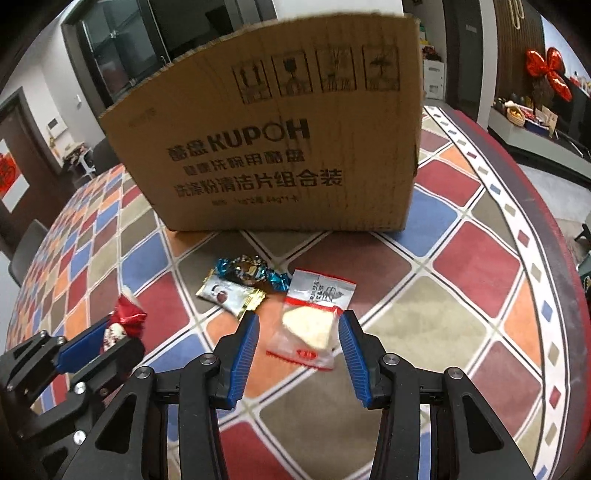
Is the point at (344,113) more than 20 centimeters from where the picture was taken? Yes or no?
No.
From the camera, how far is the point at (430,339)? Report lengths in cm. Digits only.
11.8
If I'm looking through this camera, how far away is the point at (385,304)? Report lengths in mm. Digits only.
138
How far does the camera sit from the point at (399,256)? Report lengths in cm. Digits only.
15.7
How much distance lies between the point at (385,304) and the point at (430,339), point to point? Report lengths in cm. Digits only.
3.9
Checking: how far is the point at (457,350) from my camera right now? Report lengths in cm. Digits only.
10.8
